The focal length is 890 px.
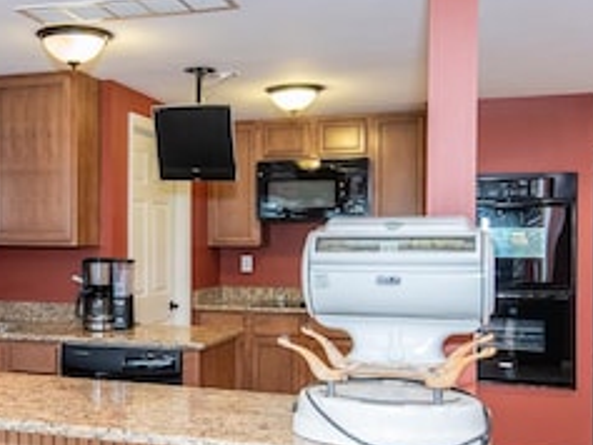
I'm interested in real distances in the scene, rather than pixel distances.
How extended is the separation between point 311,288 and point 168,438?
466 mm

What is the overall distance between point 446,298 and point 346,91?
3.15 metres

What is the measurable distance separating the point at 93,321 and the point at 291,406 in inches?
90.7

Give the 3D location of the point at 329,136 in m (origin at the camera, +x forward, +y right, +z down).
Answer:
(6.07, 0.19, -0.56)

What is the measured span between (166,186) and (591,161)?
8.04ft

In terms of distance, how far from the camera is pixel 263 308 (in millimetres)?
6101

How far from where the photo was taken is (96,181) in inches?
180

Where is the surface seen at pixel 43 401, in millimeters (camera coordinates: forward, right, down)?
(2249, -662, 471)

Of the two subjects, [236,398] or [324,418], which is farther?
[236,398]

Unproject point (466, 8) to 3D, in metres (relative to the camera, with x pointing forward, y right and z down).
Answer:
(2.36, 0.40, -0.53)

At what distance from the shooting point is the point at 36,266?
4765mm

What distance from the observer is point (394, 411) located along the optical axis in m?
1.86

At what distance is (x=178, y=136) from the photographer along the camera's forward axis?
441 centimetres

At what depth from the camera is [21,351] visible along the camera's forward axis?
406 cm

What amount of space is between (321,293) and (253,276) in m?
4.50

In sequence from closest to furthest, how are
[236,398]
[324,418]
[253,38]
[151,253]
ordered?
[324,418]
[236,398]
[253,38]
[151,253]

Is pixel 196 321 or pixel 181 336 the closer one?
pixel 181 336

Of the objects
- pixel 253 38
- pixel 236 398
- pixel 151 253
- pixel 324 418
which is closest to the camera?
pixel 324 418

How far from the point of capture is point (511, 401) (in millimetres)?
5501

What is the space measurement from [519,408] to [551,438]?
0.77ft

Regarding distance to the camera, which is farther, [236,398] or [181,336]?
[181,336]

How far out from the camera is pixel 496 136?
5.53m

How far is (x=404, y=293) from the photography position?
201 centimetres
